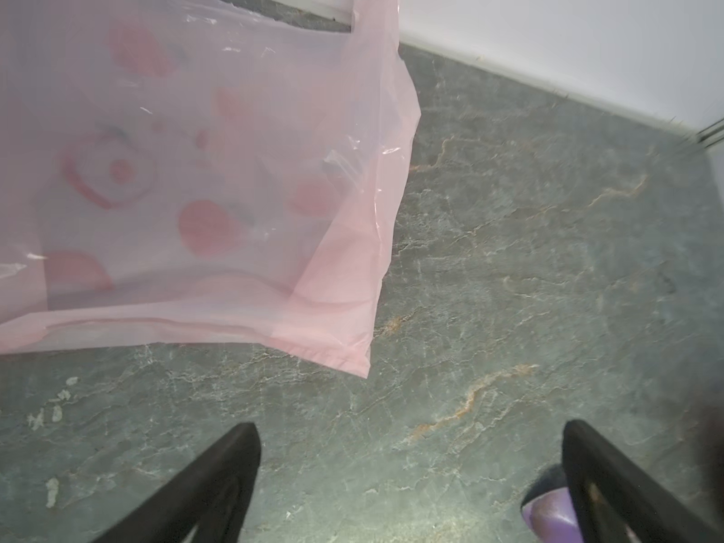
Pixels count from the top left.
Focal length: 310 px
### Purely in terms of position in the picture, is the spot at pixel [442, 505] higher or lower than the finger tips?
In the picture, the spot at pixel [442, 505] appears lower than the finger tips.

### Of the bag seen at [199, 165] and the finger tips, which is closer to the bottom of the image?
The finger tips are nearer the bottom of the image than the bag seen at [199, 165].

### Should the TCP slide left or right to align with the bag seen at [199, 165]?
I'd say left.

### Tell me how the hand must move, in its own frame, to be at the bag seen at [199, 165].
You'd move 192 mm to the left, 38 mm up and 238 mm forward.

